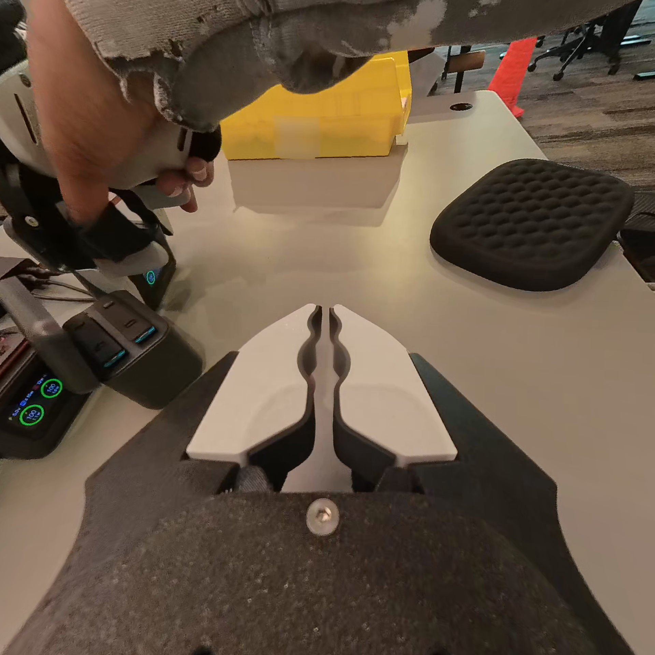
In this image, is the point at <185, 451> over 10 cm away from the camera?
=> No
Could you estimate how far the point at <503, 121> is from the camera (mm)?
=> About 405 mm
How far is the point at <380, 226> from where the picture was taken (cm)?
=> About 29.0 cm
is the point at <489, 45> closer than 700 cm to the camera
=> Yes
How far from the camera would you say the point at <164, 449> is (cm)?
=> About 6.4 cm
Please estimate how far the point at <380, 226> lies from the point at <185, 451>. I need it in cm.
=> About 27.9 cm
